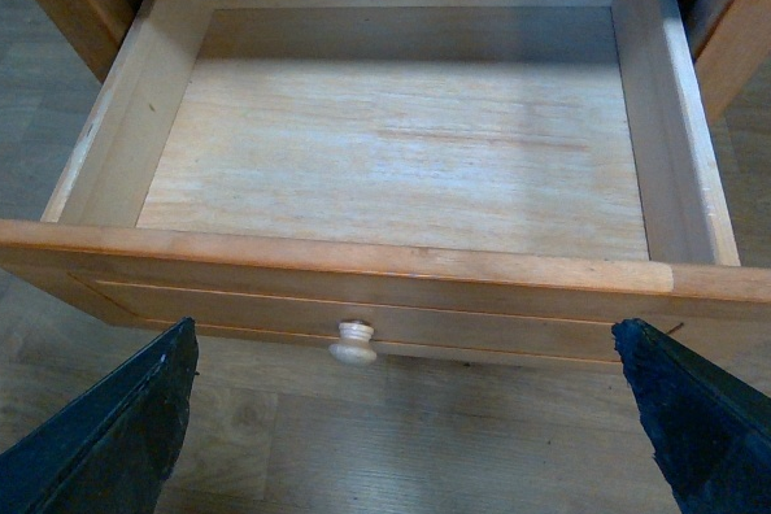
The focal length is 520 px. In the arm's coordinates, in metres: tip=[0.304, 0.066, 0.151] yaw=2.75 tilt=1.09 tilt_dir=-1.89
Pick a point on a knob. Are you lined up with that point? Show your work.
Knob: at (354, 343)
Going straight down, the gripper lands at: (428, 498)
Error right in the picture ~ -0.028 m
Error up in the picture ~ 0.048 m
Picture right, in the arm's axes = (cos(yaw), sin(yaw)) = (cos(2.75), sin(2.75)) = (-0.924, 0.382)
Picture up, in the arm's axes = (-sin(yaw), cos(yaw)) = (-0.382, -0.924)
Move = error right * picture right + error up * picture up = -0.028 * (-0.924, 0.382) + 0.048 * (-0.382, -0.924) = (0.008, -0.055) m
Target = tip + move = (0.304, 0.066) + (0.008, -0.055) = (0.312, 0.011) m
Length of the move = sqrt(0.008**2 + (-0.055)**2) = 0.056 m
Lined up (within 0.02 m)? 0.056 >= 0.02, so no
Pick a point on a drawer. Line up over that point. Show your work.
Drawer: at (332, 268)
Going straight down, the gripper lands at: (428, 498)
Error right in the picture ~ -0.030 m
Error up in the picture ~ 0.059 m
Picture right, in the arm's axes = (cos(yaw), sin(yaw)) = (cos(2.75), sin(2.75)) = (-0.924, 0.382)
Picture up, in the arm's axes = (-sin(yaw), cos(yaw)) = (-0.382, -0.924)
Move = error right * picture right + error up * picture up = -0.030 * (-0.924, 0.382) + 0.059 * (-0.382, -0.924) = (0.005, -0.066) m
Target = tip + move = (0.304, 0.066) + (0.005, -0.066) = (0.309, 0.000) m
Length of the move = sqrt(0.005**2 + (-0.066)**2) = 0.066 m
Lined up before moving (within 0.02 m)? 0.066 >= 0.02, so no
